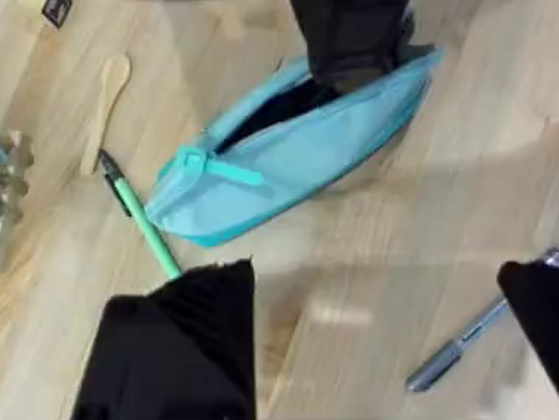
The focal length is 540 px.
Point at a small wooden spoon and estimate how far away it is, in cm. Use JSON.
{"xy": [116, 71], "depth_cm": 47.4}
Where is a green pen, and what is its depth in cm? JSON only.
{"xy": [116, 178], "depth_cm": 45.3}
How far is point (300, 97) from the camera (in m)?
0.36
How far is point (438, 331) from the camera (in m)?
0.39
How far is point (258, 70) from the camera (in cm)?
45.2
